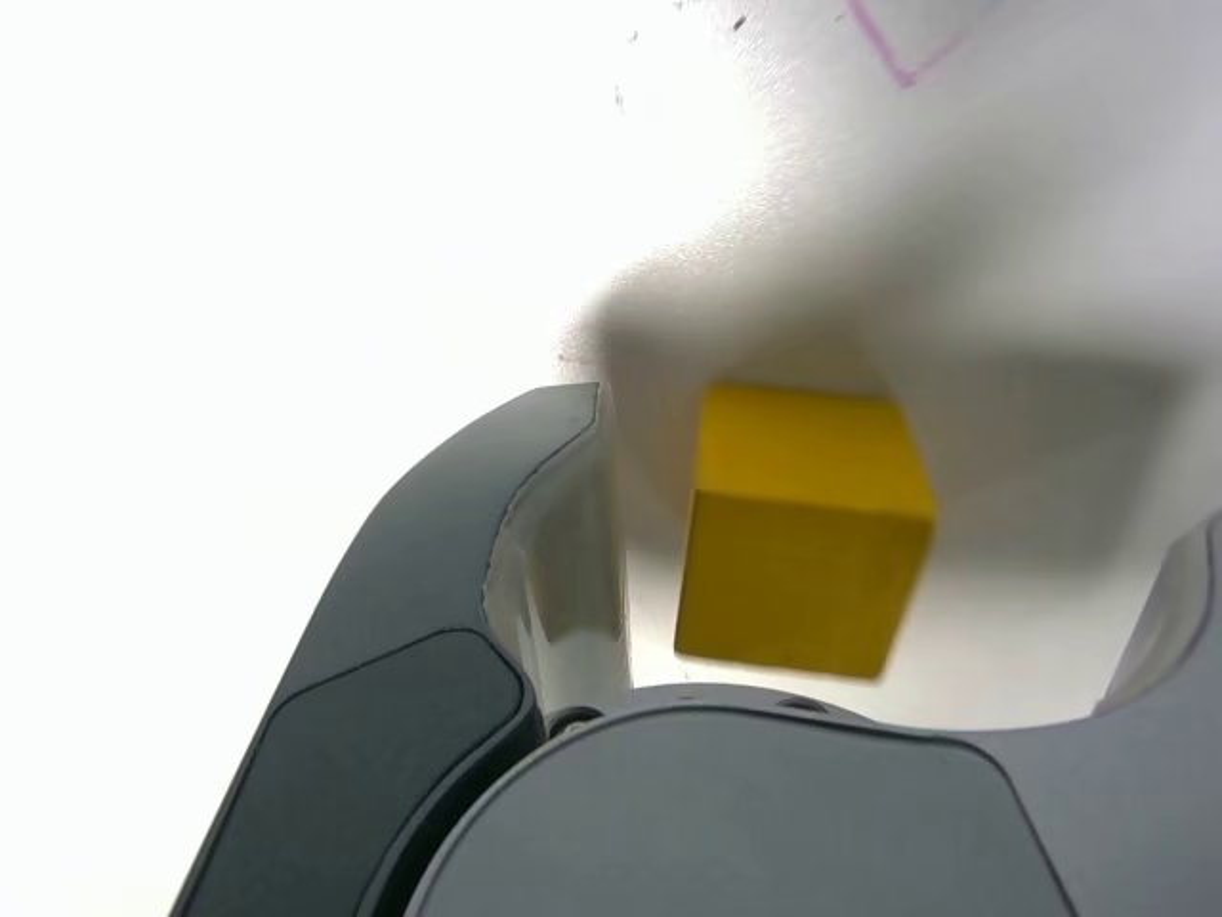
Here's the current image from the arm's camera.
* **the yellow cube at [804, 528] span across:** 1.5 in
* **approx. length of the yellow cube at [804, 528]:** 2.2 in
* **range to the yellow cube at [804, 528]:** 4.9 in
